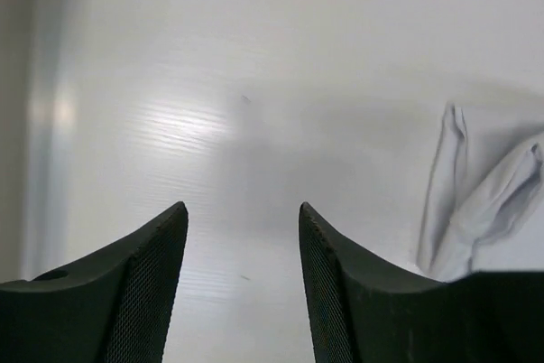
- tool tip to the white fabric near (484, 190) along axis: 122 millimetres
- the white fabric L/R of the gripper: right
